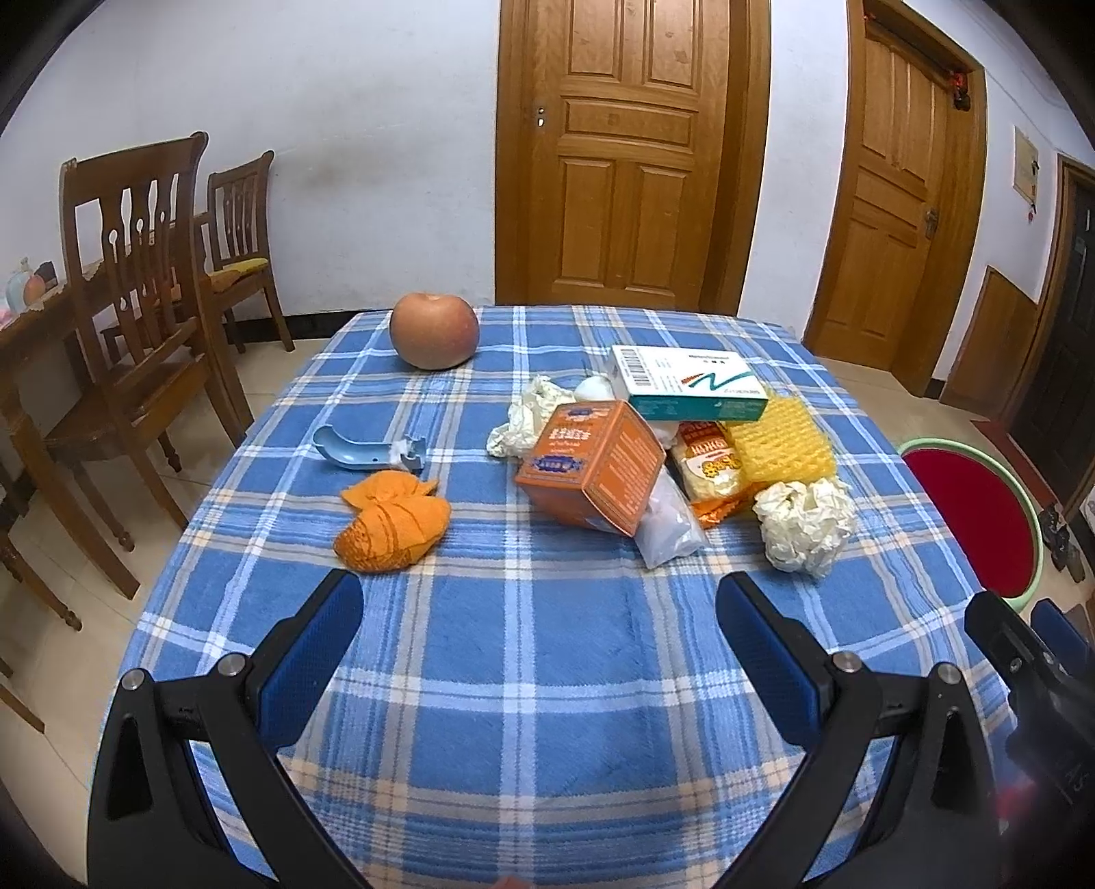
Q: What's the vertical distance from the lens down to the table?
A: 17.0 cm
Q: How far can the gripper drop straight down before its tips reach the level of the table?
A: 5.9 cm
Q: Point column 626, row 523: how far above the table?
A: 2.6 cm
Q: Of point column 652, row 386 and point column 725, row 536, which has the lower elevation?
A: point column 725, row 536
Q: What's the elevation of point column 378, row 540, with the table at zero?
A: 1.9 cm
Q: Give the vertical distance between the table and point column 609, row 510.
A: 3.6 cm
